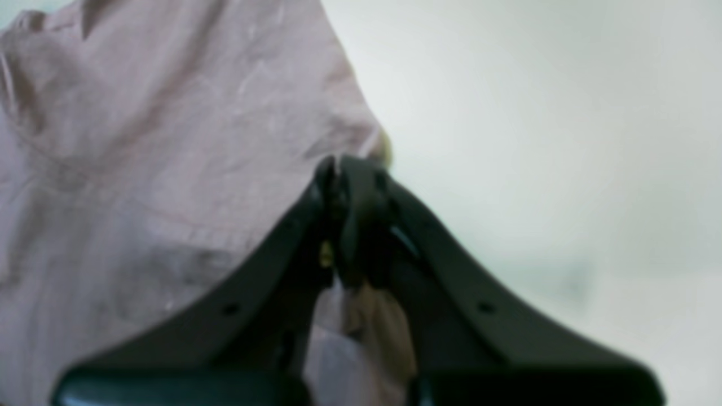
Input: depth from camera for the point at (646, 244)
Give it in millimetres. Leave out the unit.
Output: 100
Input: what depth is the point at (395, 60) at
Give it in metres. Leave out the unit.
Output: 0.129
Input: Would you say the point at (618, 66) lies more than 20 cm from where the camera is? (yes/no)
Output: No
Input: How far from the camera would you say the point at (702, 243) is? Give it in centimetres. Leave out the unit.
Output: 9.6
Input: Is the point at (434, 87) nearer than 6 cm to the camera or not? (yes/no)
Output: No
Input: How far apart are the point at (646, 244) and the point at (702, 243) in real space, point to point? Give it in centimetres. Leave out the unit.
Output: 1.6
